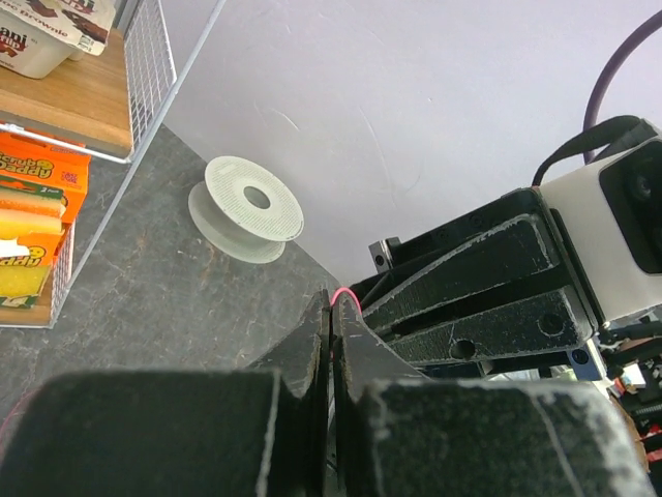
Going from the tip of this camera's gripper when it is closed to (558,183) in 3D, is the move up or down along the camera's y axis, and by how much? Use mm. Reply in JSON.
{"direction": "up", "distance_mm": 45}

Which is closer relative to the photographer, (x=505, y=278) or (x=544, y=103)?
(x=505, y=278)

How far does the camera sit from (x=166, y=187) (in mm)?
684

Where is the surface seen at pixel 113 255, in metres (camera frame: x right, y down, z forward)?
(-0.300, 0.008, 0.539)

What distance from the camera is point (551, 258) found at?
143 millimetres

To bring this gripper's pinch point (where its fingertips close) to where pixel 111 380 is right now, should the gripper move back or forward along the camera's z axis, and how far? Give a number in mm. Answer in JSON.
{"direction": "back", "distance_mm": 116}

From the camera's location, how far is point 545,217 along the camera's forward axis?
15.0 cm

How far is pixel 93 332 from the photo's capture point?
0.459 m

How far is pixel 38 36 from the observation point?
266mm

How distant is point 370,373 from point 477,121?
2.291 ft

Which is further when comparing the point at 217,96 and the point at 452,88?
the point at 217,96

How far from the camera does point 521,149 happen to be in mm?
692

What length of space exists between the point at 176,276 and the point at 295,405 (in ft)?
1.932

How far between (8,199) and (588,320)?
17.22 inches

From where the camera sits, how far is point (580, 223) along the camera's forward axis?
15.3cm

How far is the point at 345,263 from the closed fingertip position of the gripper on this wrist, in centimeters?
72.7

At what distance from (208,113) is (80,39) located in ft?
1.778

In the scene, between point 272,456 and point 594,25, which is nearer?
point 272,456

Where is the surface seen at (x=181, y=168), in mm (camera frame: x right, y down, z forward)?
(-287, -149, 742)

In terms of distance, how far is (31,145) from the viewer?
1.236 feet

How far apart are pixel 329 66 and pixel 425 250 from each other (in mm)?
608

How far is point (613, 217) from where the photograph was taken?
147 mm

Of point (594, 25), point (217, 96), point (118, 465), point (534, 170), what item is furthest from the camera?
point (217, 96)

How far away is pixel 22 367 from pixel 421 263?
0.422m

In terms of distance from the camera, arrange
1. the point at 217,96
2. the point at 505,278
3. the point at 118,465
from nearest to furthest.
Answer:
the point at 118,465
the point at 505,278
the point at 217,96

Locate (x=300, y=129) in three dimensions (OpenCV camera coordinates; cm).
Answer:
(-7.1, -22.8, 77.4)

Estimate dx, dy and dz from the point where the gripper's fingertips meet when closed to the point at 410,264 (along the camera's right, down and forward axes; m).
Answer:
(0.036, -0.012, 0.040)
